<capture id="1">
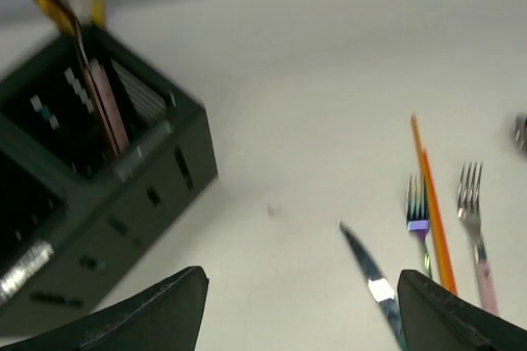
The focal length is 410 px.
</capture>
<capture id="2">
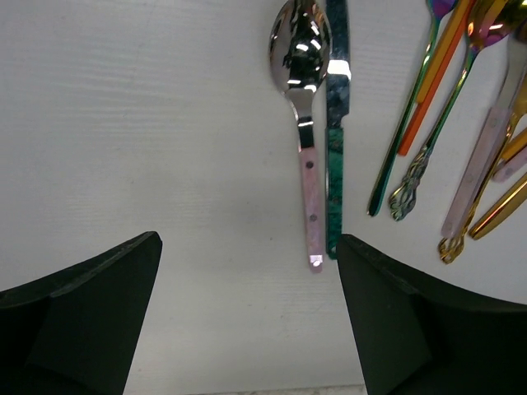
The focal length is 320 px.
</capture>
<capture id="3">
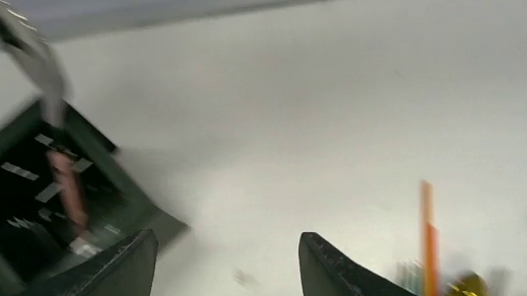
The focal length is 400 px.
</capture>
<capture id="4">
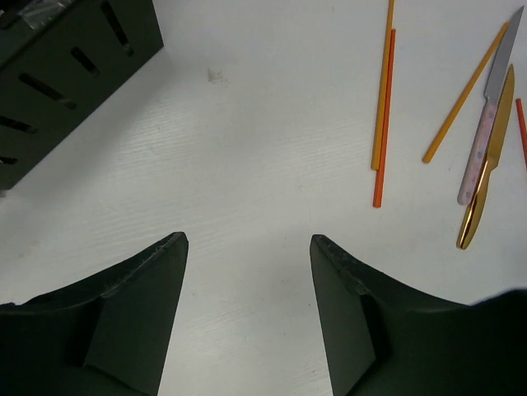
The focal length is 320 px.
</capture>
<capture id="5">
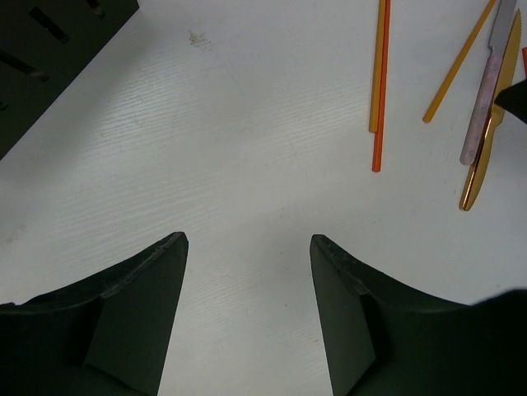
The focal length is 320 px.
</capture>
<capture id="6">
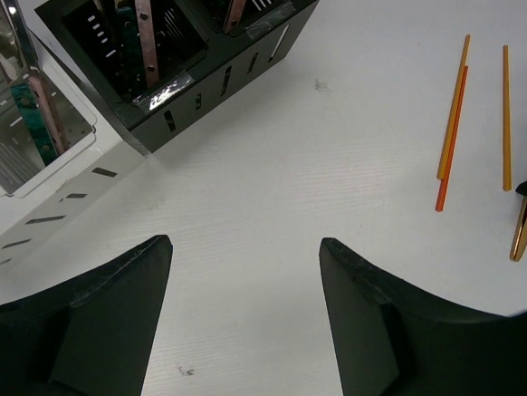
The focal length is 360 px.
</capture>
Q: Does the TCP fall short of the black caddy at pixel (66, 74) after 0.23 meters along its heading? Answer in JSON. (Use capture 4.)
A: {"estimate": false}
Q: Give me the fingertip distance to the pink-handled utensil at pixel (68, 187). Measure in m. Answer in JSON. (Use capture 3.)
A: {"estimate_m": 0.155}
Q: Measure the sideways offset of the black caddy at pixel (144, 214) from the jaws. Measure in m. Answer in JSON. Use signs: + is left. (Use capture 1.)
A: {"left_m": 0.121}
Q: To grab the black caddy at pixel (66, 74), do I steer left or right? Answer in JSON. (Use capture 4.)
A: {"estimate": "left"}
